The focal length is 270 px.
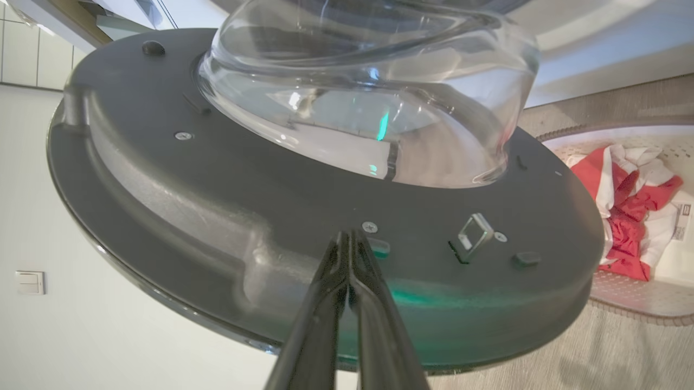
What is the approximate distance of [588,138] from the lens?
341 mm

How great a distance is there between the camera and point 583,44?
0.35 m

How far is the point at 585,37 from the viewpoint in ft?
1.12

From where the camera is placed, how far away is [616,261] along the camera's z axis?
0.34 metres

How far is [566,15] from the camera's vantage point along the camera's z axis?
1.042 ft

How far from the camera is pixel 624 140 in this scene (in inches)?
12.77

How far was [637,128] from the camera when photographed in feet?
0.98
